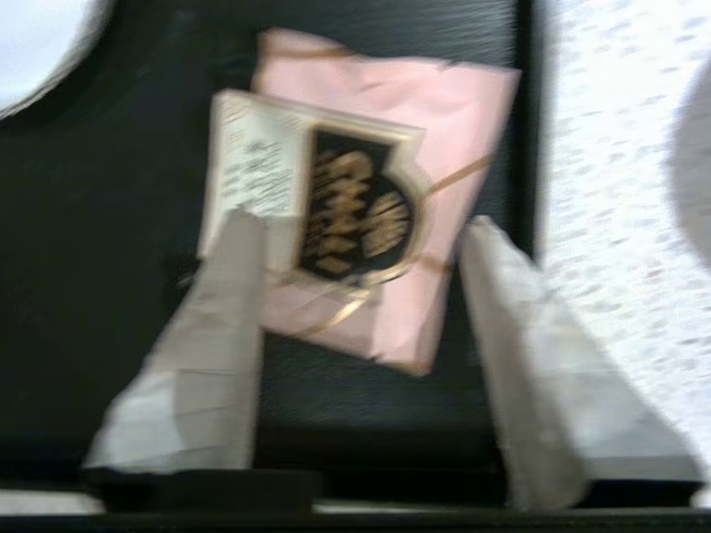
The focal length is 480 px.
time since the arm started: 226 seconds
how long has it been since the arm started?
it's been 226 seconds since the arm started.
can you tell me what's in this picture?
a blurry view of two gripper fingers wrapped in pale material reaching around a small flat packet on a dark surface, with a speckled pale surface off to the right.
How far back from the lens is the tea sachet at 367,215? Use a full sentence.
In camera coordinates, the tea sachet at 367,215 has a depth of 13.5 cm.
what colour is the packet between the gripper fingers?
it's mostly pink, with a black and cream label area and gold-brown lines.
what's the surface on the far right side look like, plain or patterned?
it's patterned, with lots of small greyish speckles on a pale background.
